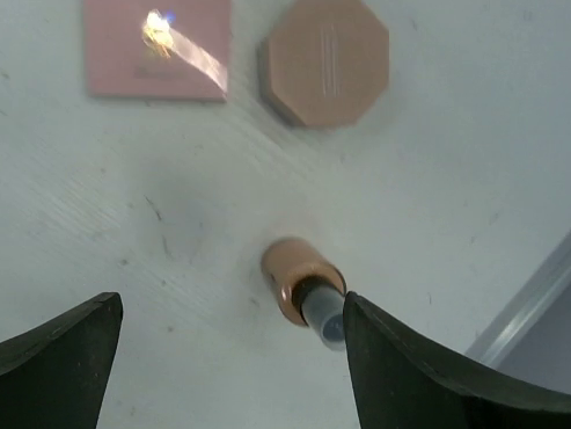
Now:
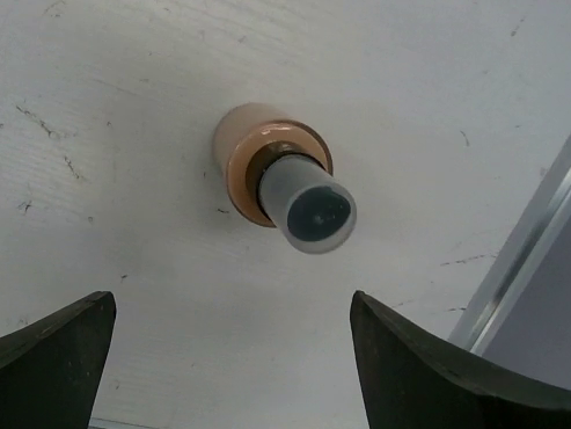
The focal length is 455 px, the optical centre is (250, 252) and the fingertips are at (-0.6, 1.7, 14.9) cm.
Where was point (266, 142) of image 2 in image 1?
[312, 273]
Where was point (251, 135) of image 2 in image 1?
[303, 266]
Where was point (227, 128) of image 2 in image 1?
[281, 252]
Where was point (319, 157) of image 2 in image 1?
[340, 289]
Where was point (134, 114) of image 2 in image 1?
[219, 222]
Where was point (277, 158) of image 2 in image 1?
[317, 285]
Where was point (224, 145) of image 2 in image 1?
[277, 263]
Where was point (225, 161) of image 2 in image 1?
[279, 276]
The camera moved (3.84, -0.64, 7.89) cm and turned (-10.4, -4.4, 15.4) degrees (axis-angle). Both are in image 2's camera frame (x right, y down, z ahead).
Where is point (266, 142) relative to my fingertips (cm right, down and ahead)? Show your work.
Match in image 1: (312, 273)
Lens distortion: small
Corrected for the turn = (312, 273) rotated by (10.4, 4.4, -15.4) degrees = (341, 168)
Shift in x = 341 - 266 = 75 px
Pixels from centre = 341 - 250 = 91 px
Depth = (focal length * move right - pixels from centre * move ahead) / shift = (455 * 3.84 - 91 * 7.89) / 75 = (1747.2 - 717.99) / 75 = 1029.21 / 75 = 13.7 cm
Right of the camera = (x - centre x) * depth / focal length = (266 - 250) * 13.7 / 455 = 0.5 cm
Down from the camera = (y - centre y) * depth / focal length = (142 - 252) * 13.7 / 455 = -3.3 cm
From the fingertips = (right, down, depth) - fingertips = (0.5, -3.3, 13.7) - (-0.6, 1.7, 14.9) = (1.1, -5.0, -1.2) cm
If I closed now, would that point be between the fingertips? no
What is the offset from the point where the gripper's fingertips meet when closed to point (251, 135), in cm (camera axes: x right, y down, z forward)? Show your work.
Match in image 1: (303, 266)
Lens distortion: small
Corrected for the turn = (303, 266) rotated by (10.4, 4.4, -15.4) degrees = (330, 164)
Shift in x = 330 - 251 = 79 px
Pixels from centre = 330 - 250 = 80 px
Depth = (focal length * move right - pixels from centre * move ahead) / shift = (455 * 3.84 - 80 * 7.89) / 79 = (1747.2 - 631.2) / 79 = 1116 / 79 = 14.1 cm
Right of the camera = (x - centre x) * depth / focal length = (251 - 250) * 14.1 / 455 = 0.0 cm
Down from the camera = (y - centre y) * depth / focal length = (135 - 252) * 14.1 / 455 = -3.6 cm
From the fingertips = (right, down, depth) - fingertips = (0.0, -3.6, 14.1) - (-0.6, 1.7, 14.9) = (0.6, -5.3, -0.8) cm
If I closed now, would that point be between the fingertips? no
